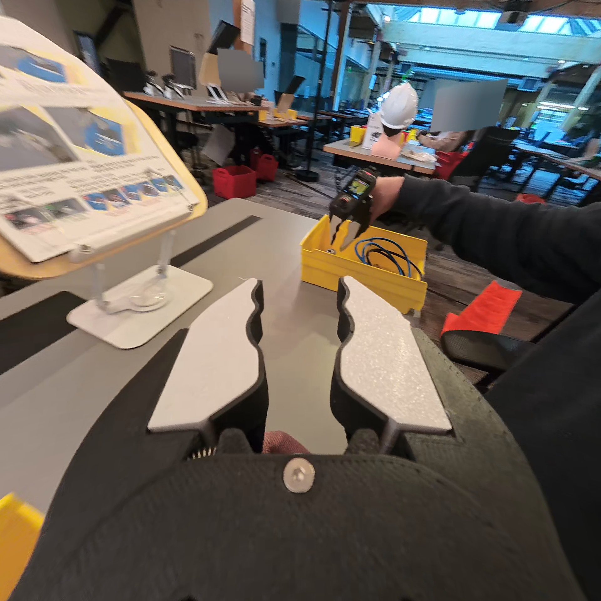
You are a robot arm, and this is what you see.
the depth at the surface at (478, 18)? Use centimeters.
That's 493.4 centimeters.
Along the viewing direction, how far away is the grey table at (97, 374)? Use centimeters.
It's about 38.6 centimeters away.
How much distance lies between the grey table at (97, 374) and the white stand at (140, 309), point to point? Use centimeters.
Looks like 13.8 centimeters.
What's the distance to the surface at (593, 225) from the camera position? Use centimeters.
The camera is 34.1 centimeters from the surface at (593, 225).
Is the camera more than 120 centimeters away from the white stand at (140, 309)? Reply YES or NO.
NO
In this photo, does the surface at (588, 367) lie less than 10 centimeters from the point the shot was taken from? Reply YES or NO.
NO
